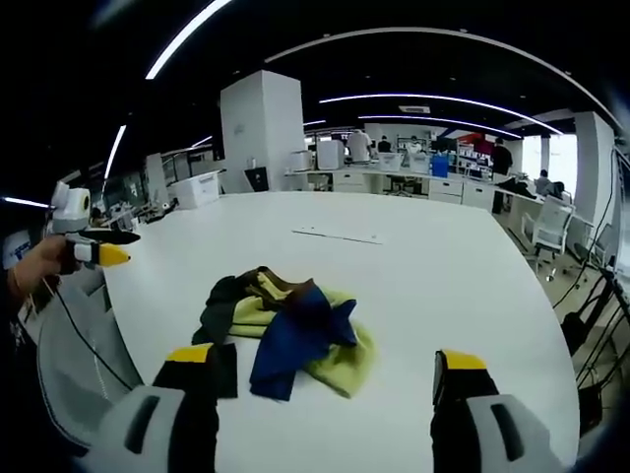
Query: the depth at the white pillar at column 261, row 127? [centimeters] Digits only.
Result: 241.2
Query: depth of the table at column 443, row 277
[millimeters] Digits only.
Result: 376
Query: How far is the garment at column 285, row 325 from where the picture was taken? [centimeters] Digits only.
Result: 26.7
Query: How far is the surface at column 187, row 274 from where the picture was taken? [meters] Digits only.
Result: 0.453
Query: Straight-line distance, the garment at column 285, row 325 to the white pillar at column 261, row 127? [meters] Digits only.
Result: 2.946
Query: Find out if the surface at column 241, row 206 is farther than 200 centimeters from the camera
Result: no
